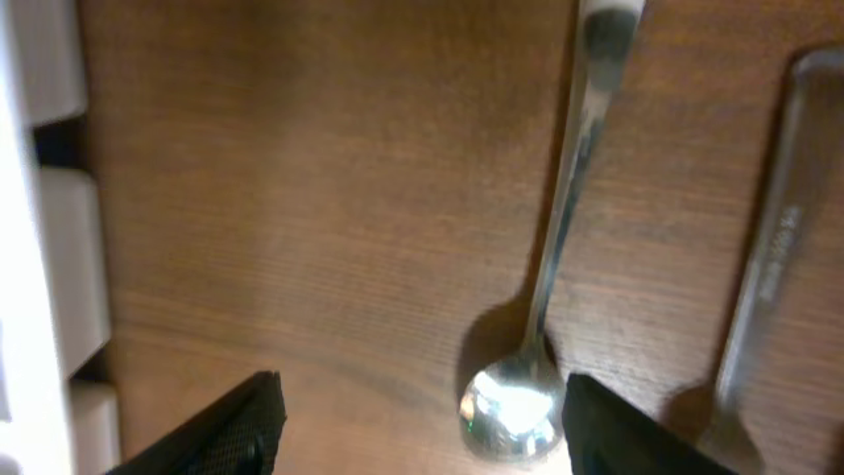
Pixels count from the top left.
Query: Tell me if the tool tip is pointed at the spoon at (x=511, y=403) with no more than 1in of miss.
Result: No
